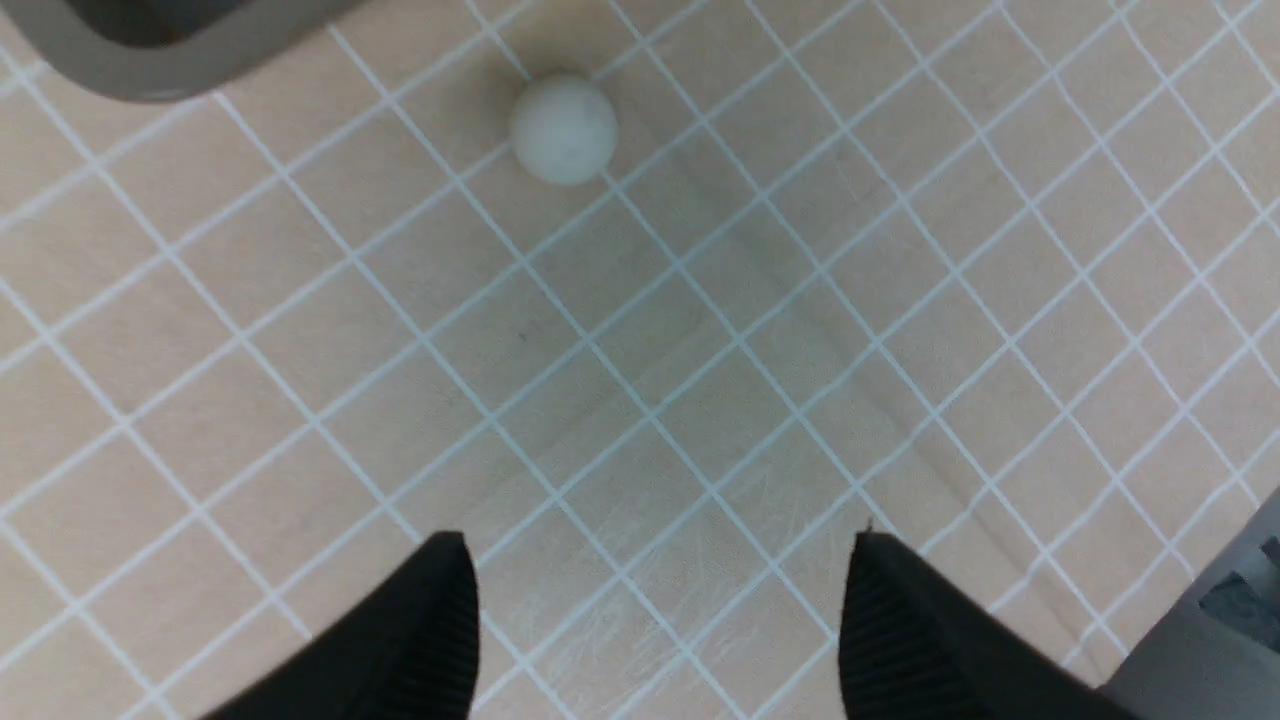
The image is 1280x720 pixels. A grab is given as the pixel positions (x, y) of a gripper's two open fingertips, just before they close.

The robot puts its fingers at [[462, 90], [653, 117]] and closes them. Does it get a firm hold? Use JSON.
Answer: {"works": true}

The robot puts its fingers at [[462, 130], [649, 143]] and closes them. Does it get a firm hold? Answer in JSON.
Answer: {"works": true}

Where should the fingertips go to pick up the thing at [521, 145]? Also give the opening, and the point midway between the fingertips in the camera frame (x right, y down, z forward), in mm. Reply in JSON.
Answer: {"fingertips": [[484, 106], [632, 173]], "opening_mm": 61, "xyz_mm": [-32, -88, 345]}

